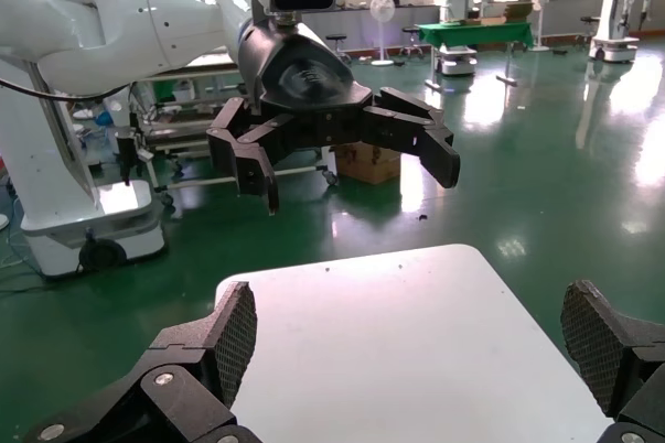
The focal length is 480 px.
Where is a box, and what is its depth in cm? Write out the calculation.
Location: (371, 164)
Edges: (336, 155), (399, 171)
Size in pixels = √((399 − 336)² + (171 − 155)²) = 65 px
Real size ≈ 43.4 cm
Distance = focal length × real size / size in pixels = 480 × 43.4 / 65 = 320.5 cm
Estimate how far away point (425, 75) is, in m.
5.430
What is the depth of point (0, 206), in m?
2.822
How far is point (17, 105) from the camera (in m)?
1.808
